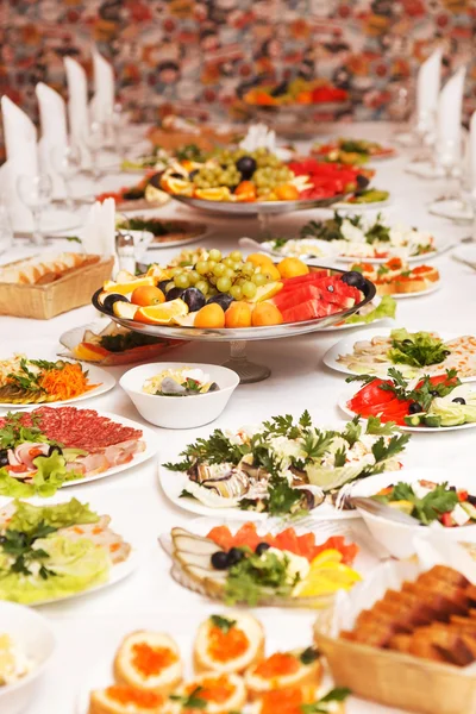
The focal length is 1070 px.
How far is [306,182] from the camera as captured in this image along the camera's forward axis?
373 centimetres

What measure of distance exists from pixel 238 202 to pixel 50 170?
126 cm

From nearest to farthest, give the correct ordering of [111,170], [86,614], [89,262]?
[86,614] → [89,262] → [111,170]

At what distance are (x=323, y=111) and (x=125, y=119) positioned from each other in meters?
1.20

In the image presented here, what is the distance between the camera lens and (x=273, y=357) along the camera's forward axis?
104 inches

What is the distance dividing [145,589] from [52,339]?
4.23ft

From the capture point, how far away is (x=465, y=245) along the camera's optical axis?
3699 mm

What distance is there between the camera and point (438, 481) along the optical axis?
1770 mm

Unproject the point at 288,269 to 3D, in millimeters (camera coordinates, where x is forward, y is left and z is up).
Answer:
(2568, -122, 210)

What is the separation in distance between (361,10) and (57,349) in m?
5.12

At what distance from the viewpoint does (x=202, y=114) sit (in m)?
7.39

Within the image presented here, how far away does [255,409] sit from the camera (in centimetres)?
228

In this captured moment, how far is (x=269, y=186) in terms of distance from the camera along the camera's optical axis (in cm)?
362

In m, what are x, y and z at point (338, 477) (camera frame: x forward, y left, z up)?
(1.79, -0.17, -0.20)

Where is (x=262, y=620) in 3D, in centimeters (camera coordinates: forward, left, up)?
(146, -3, -36)

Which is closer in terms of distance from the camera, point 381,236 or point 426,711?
point 426,711

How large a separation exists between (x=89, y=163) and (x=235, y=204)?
52.3 inches

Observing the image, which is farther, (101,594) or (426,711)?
(101,594)

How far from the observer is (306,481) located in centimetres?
182

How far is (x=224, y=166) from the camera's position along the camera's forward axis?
3.77 m

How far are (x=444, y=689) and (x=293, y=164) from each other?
305 cm

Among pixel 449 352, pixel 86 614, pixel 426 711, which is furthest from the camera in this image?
pixel 449 352

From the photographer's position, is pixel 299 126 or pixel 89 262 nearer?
pixel 89 262
